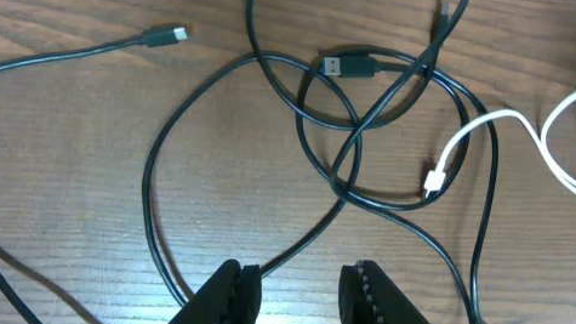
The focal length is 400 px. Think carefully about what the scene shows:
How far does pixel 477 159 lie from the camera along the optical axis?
0.308m

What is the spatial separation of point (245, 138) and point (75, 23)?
0.134 m

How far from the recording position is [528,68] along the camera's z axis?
0.319 metres

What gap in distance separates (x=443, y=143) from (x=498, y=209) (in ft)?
0.233

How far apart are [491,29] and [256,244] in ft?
0.836

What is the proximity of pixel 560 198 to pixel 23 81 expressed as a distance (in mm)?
411

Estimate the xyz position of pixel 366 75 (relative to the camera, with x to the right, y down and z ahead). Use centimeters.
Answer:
(5.9, -6.4, 28.8)

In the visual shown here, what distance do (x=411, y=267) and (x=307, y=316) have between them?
0.281 feet

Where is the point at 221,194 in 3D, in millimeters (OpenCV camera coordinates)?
(-45, 22, 273)

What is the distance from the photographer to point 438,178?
0.979ft

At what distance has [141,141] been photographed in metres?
0.264

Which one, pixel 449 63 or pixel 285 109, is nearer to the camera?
pixel 285 109

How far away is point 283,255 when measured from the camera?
27.9 centimetres

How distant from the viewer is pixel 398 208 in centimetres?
29.2

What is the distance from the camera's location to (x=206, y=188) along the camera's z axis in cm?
27.1

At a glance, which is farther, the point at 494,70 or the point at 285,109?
the point at 494,70

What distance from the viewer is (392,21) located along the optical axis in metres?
0.298

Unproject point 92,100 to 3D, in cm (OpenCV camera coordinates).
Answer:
(-12.7, -4.1, 25.9)

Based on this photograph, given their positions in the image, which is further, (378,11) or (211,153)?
(378,11)

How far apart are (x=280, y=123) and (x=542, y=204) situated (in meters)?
0.227

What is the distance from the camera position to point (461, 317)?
30.3 cm
